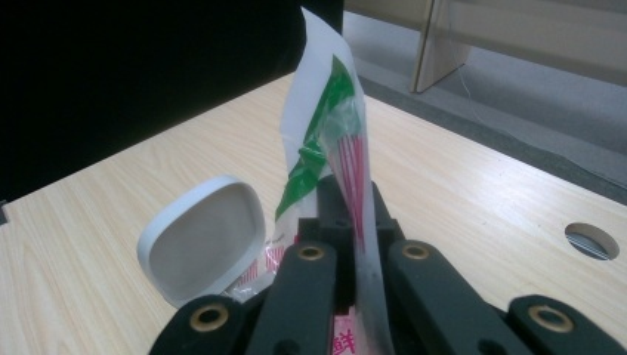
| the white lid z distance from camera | 7.1 in |
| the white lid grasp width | 2.9 in |
